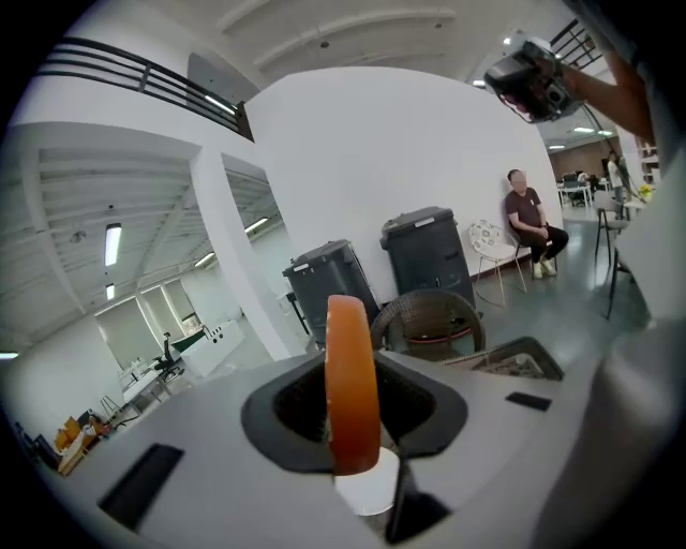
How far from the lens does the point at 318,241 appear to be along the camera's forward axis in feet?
6.506

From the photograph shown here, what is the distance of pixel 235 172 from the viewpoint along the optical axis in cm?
155.0

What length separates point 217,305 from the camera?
5465 millimetres

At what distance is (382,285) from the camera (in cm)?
201.9

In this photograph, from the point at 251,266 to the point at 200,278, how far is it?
20.455 ft

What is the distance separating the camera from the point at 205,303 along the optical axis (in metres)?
5.099

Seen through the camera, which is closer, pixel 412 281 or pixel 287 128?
pixel 412 281

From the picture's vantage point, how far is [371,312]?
1.469m

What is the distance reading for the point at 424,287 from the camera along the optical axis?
3.796 ft

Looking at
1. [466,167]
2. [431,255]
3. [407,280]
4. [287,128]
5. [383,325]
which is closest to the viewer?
[383,325]

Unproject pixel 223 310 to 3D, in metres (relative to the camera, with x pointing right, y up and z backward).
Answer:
(-4.902, -1.496, -5.526)

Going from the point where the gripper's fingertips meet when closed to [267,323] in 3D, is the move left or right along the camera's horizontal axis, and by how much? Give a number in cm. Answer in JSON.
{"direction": "left", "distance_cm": 67.3}

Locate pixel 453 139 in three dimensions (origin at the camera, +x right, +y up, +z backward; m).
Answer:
(1.270, 1.571, -1.374)

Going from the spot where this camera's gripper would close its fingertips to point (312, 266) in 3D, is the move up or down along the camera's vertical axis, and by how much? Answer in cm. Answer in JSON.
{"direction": "up", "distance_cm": 10.3}

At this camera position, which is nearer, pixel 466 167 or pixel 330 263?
pixel 330 263

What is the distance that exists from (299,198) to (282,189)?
28.1 centimetres

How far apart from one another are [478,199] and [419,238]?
1.324 metres

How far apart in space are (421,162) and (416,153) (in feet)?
0.385

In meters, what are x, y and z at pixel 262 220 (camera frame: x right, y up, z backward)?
(-2.049, 1.294, -3.612)

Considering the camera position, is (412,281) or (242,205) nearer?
(412,281)

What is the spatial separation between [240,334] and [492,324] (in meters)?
4.936

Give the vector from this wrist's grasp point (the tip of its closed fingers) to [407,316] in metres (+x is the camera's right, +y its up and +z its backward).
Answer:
(0.337, -0.191, -0.747)

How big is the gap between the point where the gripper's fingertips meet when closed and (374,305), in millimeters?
1482

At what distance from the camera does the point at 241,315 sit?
17.816 ft

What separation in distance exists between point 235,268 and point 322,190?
1297mm

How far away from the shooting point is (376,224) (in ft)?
5.967

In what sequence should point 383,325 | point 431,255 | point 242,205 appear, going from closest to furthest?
1. point 383,325
2. point 431,255
3. point 242,205
